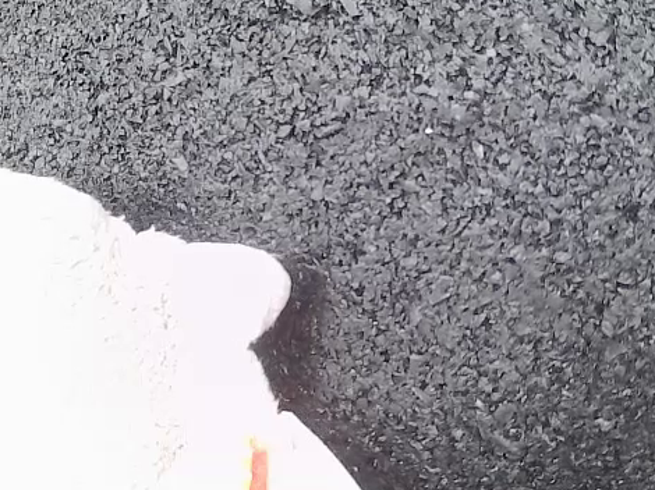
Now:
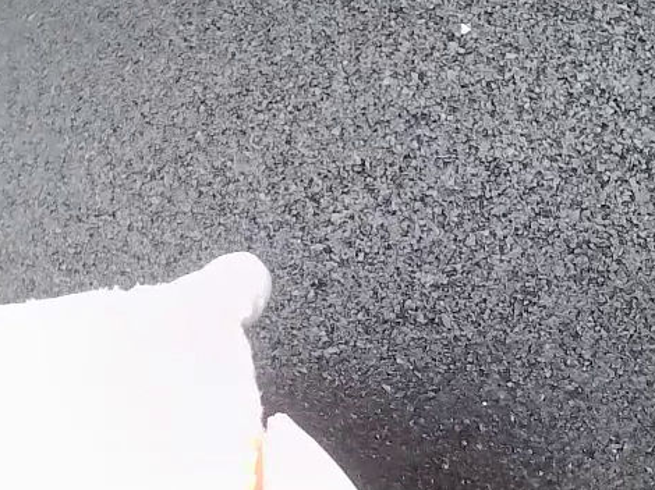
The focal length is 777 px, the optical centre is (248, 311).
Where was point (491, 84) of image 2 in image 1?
out of view
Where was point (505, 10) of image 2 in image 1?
out of view
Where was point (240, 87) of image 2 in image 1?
out of view
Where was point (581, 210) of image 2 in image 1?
out of view
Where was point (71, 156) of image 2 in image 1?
out of view
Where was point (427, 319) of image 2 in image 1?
[317, 7]
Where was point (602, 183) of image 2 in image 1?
out of view
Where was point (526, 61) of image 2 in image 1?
out of view
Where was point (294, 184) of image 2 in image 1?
out of view
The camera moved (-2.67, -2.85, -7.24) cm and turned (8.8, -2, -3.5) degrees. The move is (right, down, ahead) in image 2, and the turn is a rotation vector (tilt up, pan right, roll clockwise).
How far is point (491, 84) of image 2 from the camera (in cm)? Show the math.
Same point in image 1: out of view, so can't triangulate
Depth ≈ 17.2 cm
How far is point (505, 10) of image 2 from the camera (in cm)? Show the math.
Same point in image 1: out of view, so can't triangulate
Depth ≈ 17.0 cm
